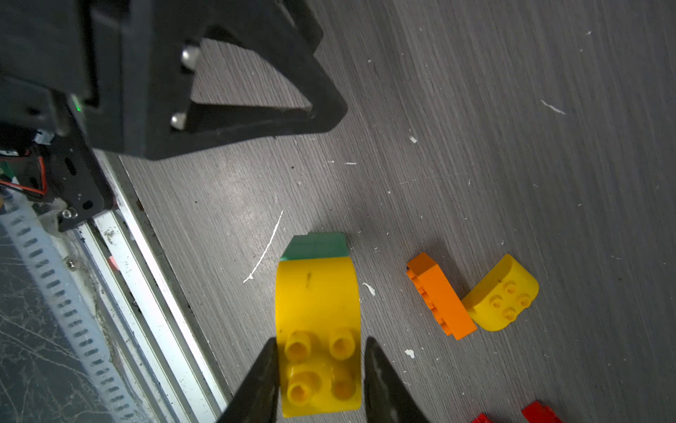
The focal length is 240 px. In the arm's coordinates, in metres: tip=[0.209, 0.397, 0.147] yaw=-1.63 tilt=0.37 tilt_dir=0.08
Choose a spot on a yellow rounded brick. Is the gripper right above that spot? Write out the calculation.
Yellow rounded brick: pixel (316, 300)
Where the gripper would land: (327, 348)
Gap right in the picture: about -0.004 m
Gap up in the picture: about 0.021 m
Picture right, in the arm's axes = (cos(yaw), sin(yaw)) = (cos(-1.63), sin(-1.63)) = (-0.059, -0.998)
Picture up, in the arm's axes = (-sin(yaw), cos(yaw)) = (0.998, -0.059)
Move = gap right * picture right + gap up * picture up = -0.004 * (-0.059, -0.998) + 0.021 * (0.998, -0.059) = (0.021, 0.003) m
New position = tip + move = (0.209, 0.397) + (0.021, 0.003) = (0.230, 0.400) m
Length of the move = sqrt(0.021^2 + 0.003^2) = 0.021 m
Lined up (within 0.02 m)? 0.021 >= 0.02, so no
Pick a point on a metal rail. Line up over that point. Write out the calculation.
Metal rail: pixel (158, 276)
Where the gripper would land: (327, 348)
Gap right in the picture: about -0.177 m
Gap up in the picture: about -0.024 m, after correcting for the viewing angle (in raw pixels, the point is above the landing spot)
Picture right, in the arm's axes = (cos(yaw), sin(yaw)) = (cos(-1.63), sin(-1.63)) = (-0.059, -0.998)
Picture up, in the arm's axes = (-sin(yaw), cos(yaw)) = (0.998, -0.059)
Move = gap right * picture right + gap up * picture up = -0.177 * (-0.059, -0.998) + (-0.024) * (0.998, -0.059) = (-0.014, 0.178) m
New position = tip + move = (0.209, 0.397) + (-0.014, 0.178) = (0.195, 0.575) m
Length of the move = sqrt((-0.014)^2 + 0.178^2) = 0.179 m
Lined up before moving (within 0.02 m)? 0.179 >= 0.02, so no
